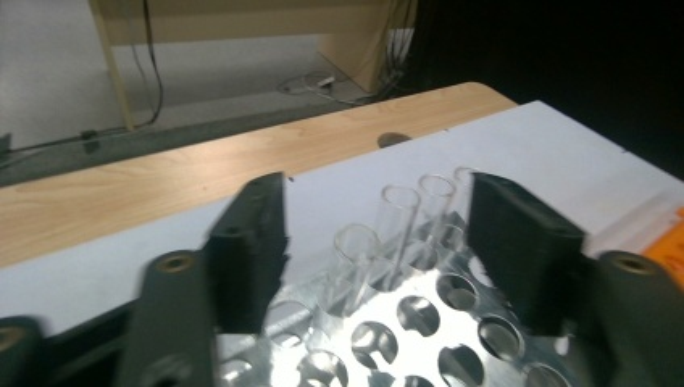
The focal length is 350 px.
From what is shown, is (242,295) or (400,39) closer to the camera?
(242,295)

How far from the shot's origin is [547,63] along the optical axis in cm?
106.7

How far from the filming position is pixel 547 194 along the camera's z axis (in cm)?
34.0

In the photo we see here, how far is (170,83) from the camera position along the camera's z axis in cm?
169.7

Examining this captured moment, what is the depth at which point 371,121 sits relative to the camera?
42.7 centimetres

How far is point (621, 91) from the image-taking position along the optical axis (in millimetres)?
916

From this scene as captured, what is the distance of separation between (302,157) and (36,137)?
1.44 metres

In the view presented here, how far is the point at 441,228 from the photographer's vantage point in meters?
0.22

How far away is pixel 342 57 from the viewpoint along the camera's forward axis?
2.00m

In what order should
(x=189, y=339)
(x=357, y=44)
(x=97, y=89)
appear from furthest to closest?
(x=357, y=44) > (x=97, y=89) > (x=189, y=339)

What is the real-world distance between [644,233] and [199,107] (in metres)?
1.62

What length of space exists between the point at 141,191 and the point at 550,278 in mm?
305

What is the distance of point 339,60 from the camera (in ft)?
6.73

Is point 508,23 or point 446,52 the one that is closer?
point 508,23

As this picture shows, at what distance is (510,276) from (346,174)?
0.24m

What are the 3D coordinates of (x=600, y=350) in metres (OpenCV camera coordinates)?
(0.045, 0.028, 0.061)

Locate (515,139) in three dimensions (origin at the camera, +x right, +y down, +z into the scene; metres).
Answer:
(0.203, -0.063, 0.407)
